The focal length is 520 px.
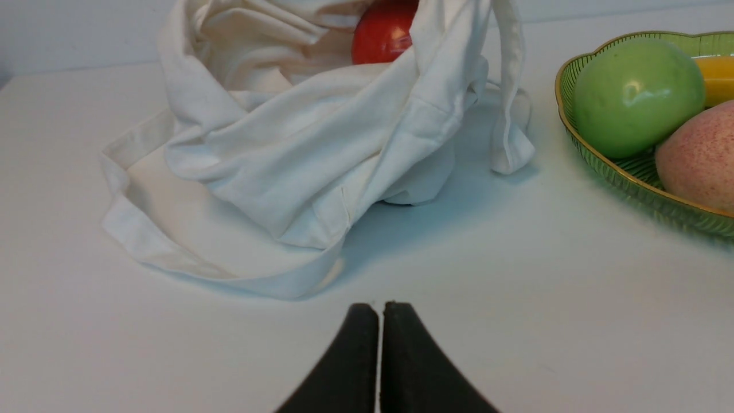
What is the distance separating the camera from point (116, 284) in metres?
0.314

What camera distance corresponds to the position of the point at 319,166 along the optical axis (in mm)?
277

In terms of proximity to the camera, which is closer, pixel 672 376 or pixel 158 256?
pixel 672 376

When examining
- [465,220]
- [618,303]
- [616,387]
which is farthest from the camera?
[465,220]

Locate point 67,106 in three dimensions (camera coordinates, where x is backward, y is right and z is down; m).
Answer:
(-0.482, -0.280, -0.098)

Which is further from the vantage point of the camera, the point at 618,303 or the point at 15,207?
the point at 15,207

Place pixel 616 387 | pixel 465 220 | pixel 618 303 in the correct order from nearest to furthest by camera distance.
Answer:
pixel 616 387
pixel 618 303
pixel 465 220

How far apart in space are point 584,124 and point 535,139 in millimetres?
53

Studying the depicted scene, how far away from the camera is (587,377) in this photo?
0.252 m

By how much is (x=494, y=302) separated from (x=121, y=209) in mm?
246

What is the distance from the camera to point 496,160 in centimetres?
36.1

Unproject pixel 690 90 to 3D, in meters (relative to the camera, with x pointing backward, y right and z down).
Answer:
(-0.319, 0.197, -0.075)

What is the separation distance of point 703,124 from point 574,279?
115mm

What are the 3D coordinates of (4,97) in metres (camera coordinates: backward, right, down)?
(-0.505, -0.355, -0.113)

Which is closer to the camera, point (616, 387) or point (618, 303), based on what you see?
point (616, 387)

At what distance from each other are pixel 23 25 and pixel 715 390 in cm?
62.9

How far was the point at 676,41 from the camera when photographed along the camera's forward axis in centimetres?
42.8

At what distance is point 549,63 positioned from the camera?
493 millimetres

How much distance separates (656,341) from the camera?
26.4 cm

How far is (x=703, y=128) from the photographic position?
294mm

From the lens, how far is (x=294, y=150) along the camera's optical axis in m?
0.272

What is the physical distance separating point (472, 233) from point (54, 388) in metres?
0.246

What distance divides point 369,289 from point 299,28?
185mm
